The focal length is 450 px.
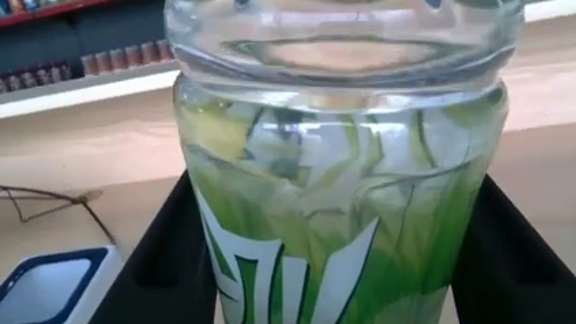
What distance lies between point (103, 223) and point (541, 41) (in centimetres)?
61.5

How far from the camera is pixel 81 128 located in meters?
0.730

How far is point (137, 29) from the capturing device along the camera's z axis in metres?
2.104

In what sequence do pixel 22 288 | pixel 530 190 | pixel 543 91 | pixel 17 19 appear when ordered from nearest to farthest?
pixel 22 288, pixel 530 190, pixel 543 91, pixel 17 19

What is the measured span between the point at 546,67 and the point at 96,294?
1.835 feet

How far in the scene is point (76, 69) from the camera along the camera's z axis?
2.184 m

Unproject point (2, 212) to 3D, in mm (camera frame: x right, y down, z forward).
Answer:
(-466, 82, 738)

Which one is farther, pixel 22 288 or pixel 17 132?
pixel 17 132

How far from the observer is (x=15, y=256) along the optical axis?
1.912ft

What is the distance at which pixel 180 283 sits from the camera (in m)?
0.081

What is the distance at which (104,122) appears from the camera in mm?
719

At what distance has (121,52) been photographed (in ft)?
6.661

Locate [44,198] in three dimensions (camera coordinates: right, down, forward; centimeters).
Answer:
(-40.2, 6.1, 74.9)

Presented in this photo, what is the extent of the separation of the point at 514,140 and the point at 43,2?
1985 millimetres

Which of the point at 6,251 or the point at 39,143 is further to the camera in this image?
the point at 39,143

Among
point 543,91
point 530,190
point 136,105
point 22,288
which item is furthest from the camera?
point 136,105

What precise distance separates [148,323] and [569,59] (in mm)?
620

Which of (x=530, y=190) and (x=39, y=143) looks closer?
(x=530, y=190)

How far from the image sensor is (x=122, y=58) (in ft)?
6.644

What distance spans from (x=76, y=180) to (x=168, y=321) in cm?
78.1

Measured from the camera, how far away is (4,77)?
2000mm

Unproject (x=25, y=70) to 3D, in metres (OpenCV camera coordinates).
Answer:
(-1.164, -0.405, 2.015)

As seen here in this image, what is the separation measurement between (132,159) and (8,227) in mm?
203
